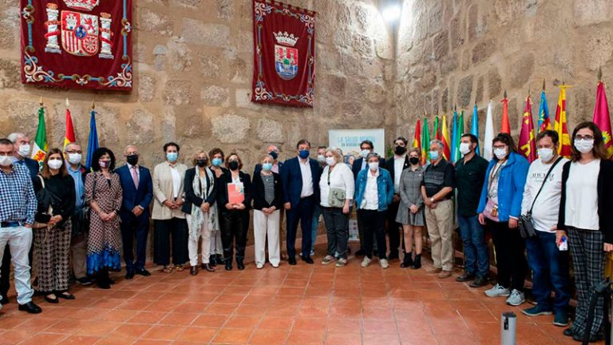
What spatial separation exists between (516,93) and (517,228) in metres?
1.74

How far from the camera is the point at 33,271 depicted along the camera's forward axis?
166 inches

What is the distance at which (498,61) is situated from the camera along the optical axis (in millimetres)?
4758

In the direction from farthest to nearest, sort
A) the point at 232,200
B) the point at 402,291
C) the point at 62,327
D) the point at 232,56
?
the point at 232,56
the point at 232,200
the point at 402,291
the point at 62,327

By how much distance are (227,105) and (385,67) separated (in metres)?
3.27

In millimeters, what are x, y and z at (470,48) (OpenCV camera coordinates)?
(2184, -1653, 5336)

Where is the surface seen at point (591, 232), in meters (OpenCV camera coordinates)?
(1.93, 0.41, 2.72)

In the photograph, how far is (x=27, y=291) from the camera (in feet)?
11.2

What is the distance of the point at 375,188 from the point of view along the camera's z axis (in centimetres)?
474

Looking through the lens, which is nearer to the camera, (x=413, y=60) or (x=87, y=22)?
(x=87, y=22)

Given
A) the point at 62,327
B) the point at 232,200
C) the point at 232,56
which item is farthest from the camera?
the point at 232,56

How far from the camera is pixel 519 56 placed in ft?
14.4

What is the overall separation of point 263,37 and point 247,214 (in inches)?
112

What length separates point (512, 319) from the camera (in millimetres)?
1710

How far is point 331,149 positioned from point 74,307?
3.13 metres

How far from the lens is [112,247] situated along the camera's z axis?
4.11 metres

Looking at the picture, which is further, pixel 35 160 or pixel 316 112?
pixel 316 112

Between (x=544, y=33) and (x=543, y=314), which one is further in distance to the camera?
(x=544, y=33)

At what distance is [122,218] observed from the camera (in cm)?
443

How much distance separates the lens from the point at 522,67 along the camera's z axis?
14.2 ft

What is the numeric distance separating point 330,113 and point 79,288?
4521 mm

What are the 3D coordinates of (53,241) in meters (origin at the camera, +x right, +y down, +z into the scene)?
(-2.35, 0.64, 3.73)

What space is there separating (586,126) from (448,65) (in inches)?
133
